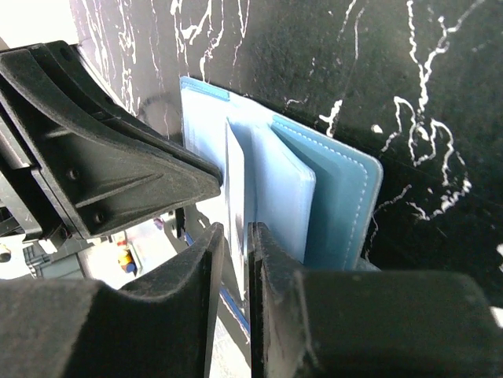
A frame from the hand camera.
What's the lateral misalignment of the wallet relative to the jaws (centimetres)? Right 2.5 centimetres.
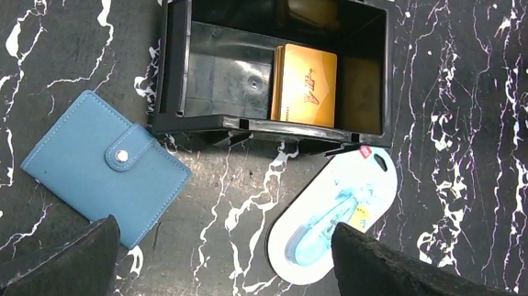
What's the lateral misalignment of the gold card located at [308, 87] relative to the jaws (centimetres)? Right 7.4 centimetres.
